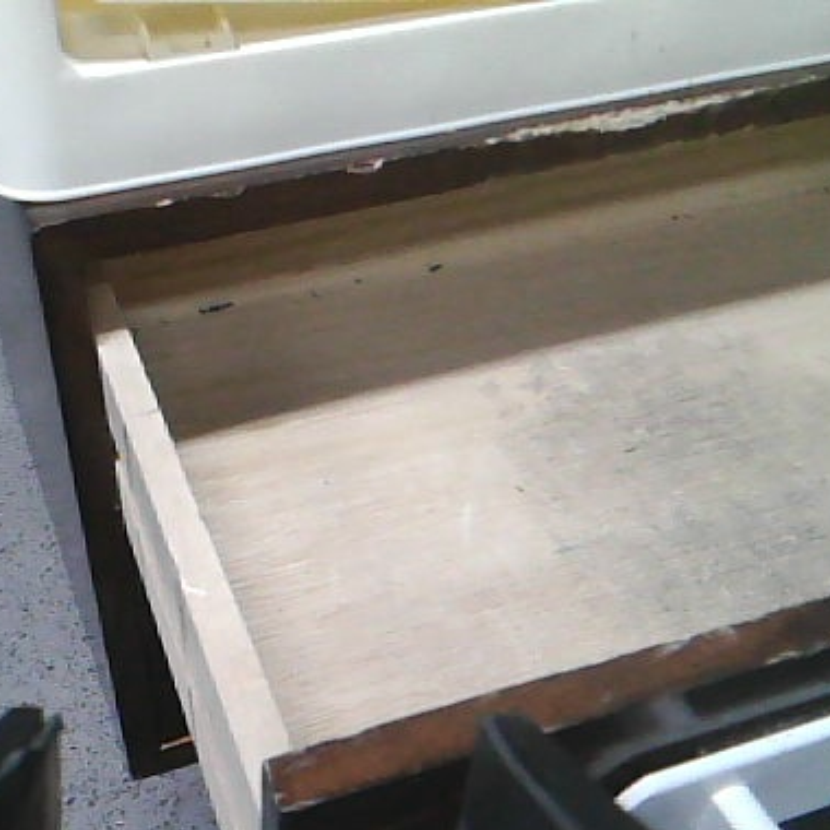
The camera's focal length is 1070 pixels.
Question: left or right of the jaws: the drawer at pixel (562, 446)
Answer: right

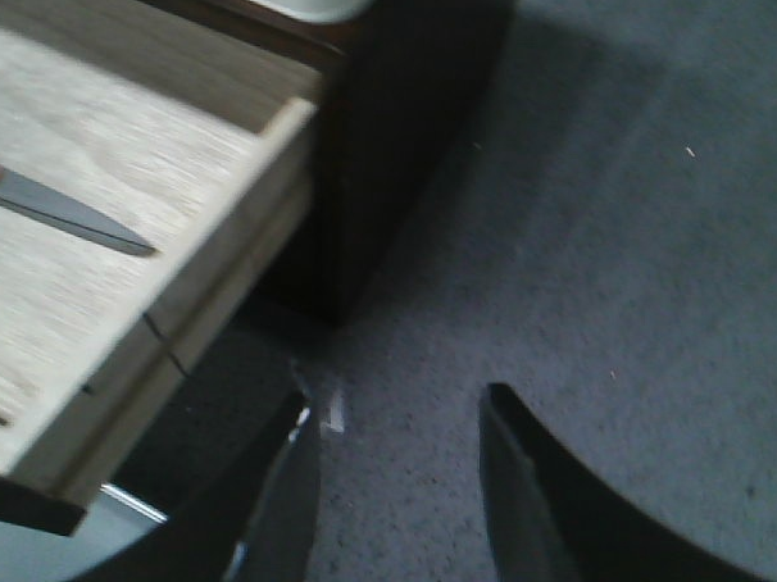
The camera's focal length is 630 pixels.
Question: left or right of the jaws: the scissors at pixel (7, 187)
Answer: left

